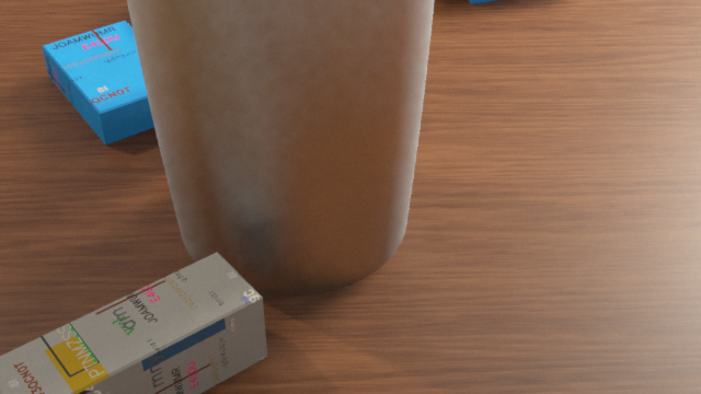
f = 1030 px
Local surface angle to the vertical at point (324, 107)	3°
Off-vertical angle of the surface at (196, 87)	2°
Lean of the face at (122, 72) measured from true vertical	90°
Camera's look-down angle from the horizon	39°
